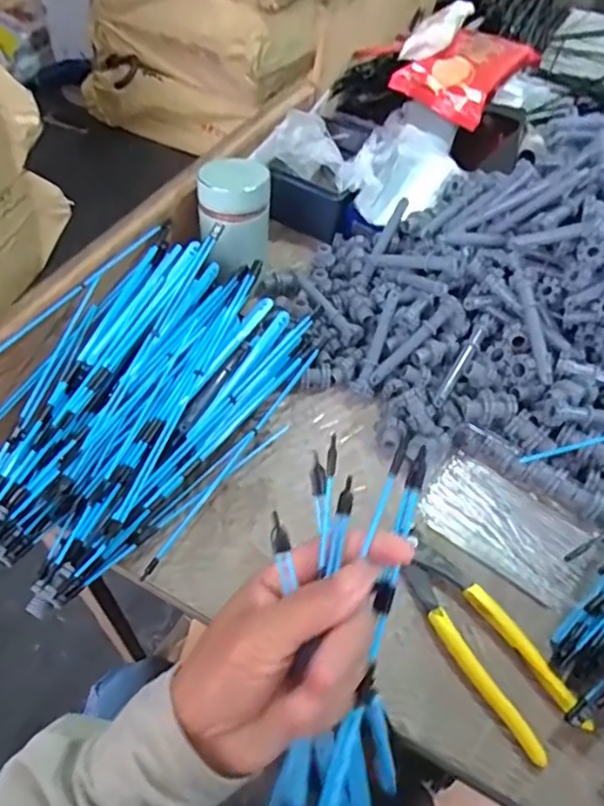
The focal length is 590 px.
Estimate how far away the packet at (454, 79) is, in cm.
69.1
